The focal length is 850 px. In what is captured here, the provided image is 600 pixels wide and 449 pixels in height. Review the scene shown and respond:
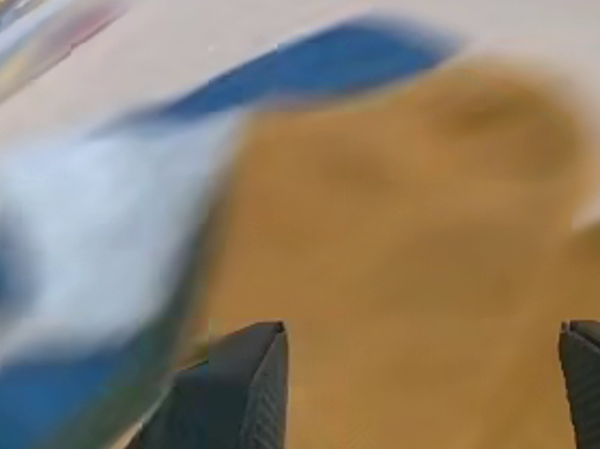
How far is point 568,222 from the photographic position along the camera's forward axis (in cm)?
19.5

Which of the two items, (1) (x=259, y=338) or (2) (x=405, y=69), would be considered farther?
(2) (x=405, y=69)

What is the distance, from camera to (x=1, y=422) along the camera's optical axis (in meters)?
0.206

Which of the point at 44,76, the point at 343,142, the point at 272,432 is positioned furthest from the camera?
the point at 44,76

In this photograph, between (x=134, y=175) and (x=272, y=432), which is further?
(x=134, y=175)

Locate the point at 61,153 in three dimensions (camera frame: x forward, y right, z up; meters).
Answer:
(0.268, -0.073, 0.022)

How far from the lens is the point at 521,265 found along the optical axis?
0.187 metres

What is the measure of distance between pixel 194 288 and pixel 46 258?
48mm

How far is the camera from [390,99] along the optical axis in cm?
22.4

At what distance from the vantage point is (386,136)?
0.217 meters

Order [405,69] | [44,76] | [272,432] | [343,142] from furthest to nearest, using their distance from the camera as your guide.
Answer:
[44,76]
[405,69]
[343,142]
[272,432]

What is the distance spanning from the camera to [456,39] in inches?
12.19

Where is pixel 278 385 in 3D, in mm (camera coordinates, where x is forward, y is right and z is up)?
(104, -3, -20)

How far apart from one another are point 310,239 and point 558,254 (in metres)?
0.057

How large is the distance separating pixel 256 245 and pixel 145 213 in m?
0.050

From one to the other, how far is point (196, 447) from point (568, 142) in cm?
16.7

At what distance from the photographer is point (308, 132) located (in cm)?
21.8

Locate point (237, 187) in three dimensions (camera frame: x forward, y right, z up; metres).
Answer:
(0.215, -0.015, 0.009)

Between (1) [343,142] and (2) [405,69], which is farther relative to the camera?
(2) [405,69]

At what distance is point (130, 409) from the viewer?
0.623 feet

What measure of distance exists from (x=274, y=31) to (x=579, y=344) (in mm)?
270

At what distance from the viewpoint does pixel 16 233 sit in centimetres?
24.3
